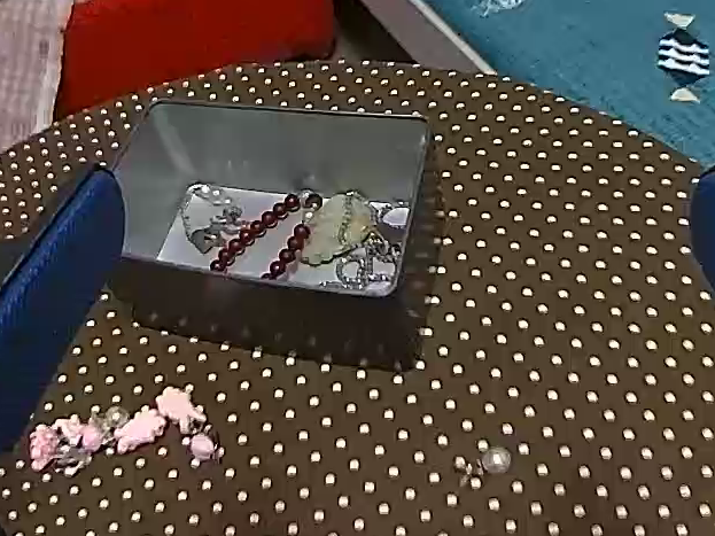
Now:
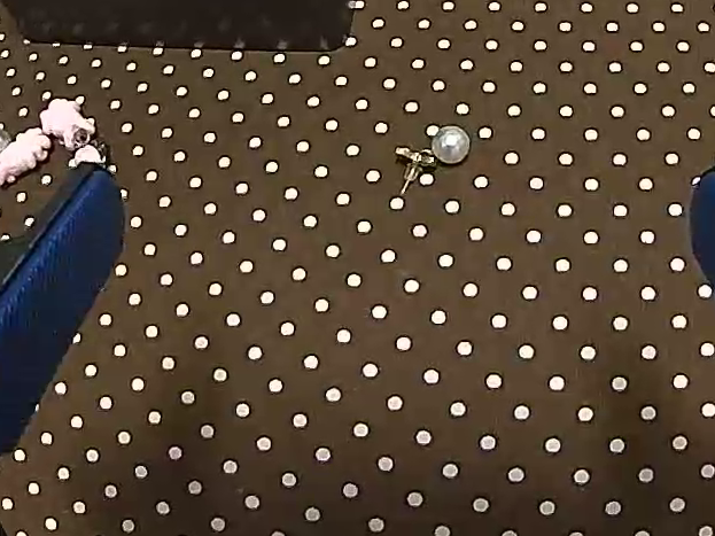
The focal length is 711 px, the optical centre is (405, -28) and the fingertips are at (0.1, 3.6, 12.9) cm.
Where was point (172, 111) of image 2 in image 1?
[271, 409]
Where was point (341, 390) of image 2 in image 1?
out of view
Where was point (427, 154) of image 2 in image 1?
[477, 465]
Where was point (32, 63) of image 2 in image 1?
[143, 347]
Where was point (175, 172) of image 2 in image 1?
[274, 460]
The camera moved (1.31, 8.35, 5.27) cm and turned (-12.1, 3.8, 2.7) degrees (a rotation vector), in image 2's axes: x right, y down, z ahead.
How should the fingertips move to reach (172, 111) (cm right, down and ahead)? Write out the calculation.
In image 1: (271, 409)
Lens distortion: too large to triangulate
Depth by eye ≈ 23.6 cm
Right of the camera ≈ -8.1 cm
Down from the camera ≈ 4.9 cm
Offset = (right, down, depth) - fingertips = (-8.1, 4.9, 23.6) - (0.1, 3.6, 12.9) = (-8.2, 1.3, 10.7) cm
Between the fingers? no
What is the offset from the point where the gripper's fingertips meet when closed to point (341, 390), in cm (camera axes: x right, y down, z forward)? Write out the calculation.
In image 1: out of view, so can't triangulate
Depth by eye ≈ 16.4 cm
Right of the camera ≈ -1.7 cm
Down from the camera ≈ 11.1 cm
Offset = (right, down, depth) - fingertips = (-1.7, 11.1, 16.4) - (0.1, 3.6, 12.9) = (-1.8, 7.5, 3.5) cm
Between the fingers? no
